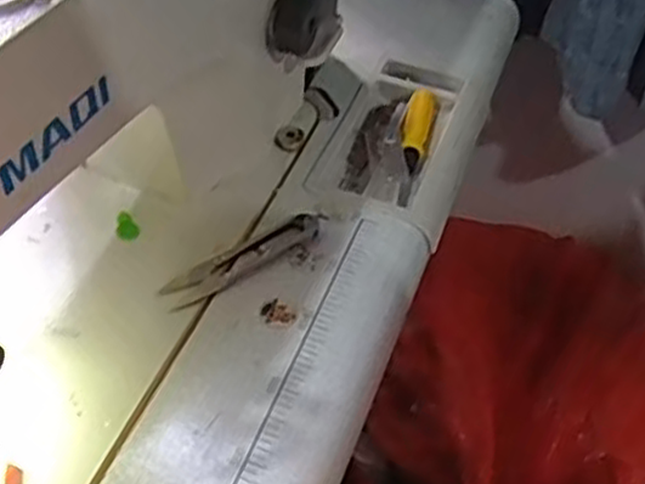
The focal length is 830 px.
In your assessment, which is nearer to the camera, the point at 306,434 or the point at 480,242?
the point at 306,434

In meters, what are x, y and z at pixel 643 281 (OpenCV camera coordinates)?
(0.480, 0.059, 1.290)

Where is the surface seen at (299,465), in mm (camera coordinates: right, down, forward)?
(-13, 122, 453)

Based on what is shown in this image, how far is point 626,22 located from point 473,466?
1.697 ft

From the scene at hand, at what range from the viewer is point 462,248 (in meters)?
1.251

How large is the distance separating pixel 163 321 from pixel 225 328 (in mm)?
41

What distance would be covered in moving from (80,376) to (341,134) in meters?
0.291

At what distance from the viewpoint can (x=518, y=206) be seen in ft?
4.596

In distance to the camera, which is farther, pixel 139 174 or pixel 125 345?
pixel 139 174

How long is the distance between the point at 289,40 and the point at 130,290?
0.649 feet

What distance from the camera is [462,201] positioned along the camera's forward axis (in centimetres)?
140.8

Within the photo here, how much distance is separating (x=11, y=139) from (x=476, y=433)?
768 millimetres

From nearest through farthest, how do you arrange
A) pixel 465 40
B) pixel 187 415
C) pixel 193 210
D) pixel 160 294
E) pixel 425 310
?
pixel 187 415, pixel 160 294, pixel 193 210, pixel 465 40, pixel 425 310

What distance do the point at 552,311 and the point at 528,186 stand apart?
215 millimetres

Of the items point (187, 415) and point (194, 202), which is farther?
point (194, 202)

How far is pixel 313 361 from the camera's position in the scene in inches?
19.68

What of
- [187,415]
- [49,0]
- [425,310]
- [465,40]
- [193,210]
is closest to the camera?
[49,0]

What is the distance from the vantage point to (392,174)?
620 millimetres

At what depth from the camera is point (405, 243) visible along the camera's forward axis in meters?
0.583

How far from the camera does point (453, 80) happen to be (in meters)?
0.715

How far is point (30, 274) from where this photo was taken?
0.530 meters

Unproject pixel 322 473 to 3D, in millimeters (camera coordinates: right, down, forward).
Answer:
(0, 127, 457)

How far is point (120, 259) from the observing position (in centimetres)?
54.7
